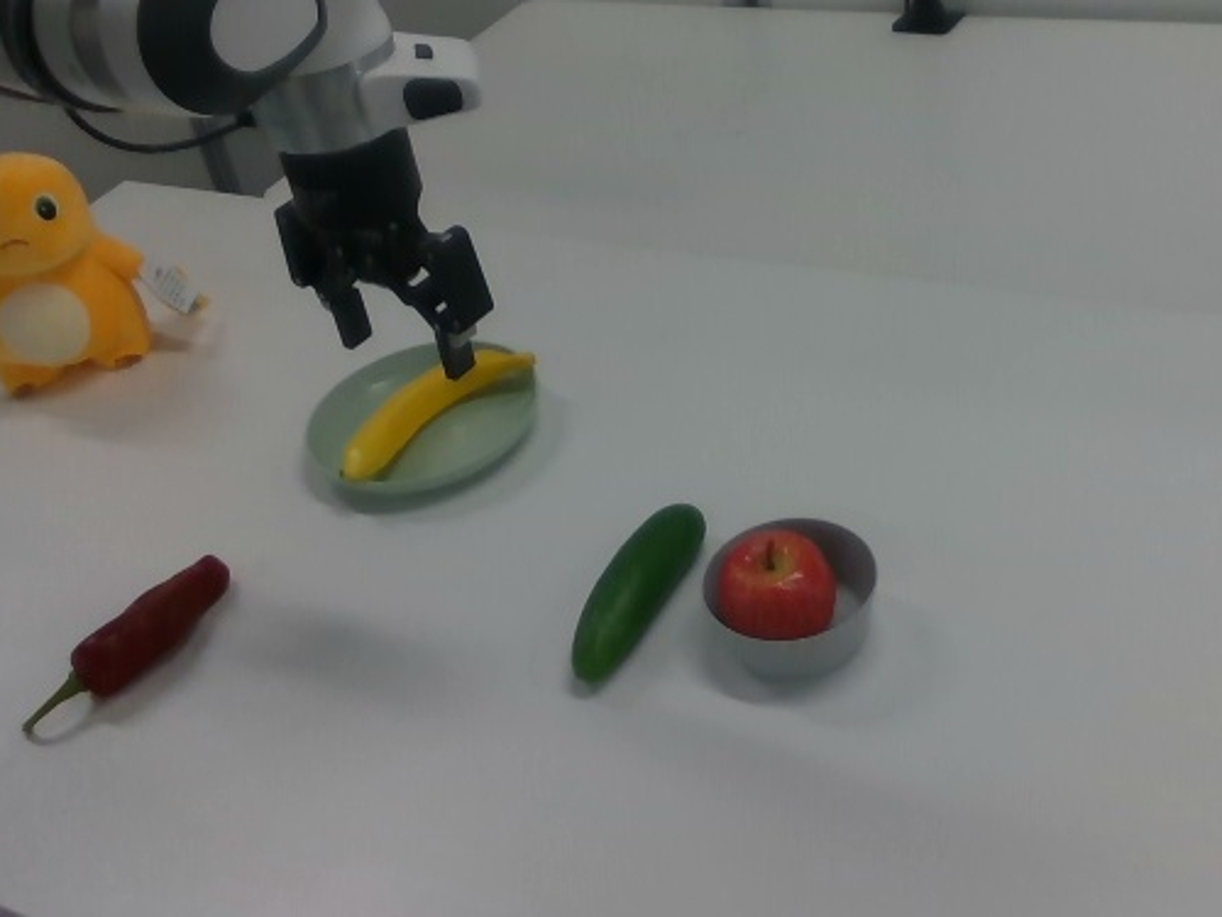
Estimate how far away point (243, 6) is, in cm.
72.1
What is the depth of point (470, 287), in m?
0.897
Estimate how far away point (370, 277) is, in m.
0.917
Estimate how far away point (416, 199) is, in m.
0.886
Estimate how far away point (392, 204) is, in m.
0.869
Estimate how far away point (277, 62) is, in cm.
74.3
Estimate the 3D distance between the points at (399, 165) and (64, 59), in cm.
19.6
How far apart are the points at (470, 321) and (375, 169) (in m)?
0.107
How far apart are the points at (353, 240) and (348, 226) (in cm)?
4.2
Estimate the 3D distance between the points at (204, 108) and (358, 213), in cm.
14.1
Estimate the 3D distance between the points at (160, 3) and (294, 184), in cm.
18.0
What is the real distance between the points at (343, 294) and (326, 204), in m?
0.117
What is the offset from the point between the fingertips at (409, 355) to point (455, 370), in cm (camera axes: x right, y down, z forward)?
3.6, 0.9, -3.4
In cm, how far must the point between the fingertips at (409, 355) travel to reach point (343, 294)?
5.8
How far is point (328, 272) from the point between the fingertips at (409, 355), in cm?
7.6
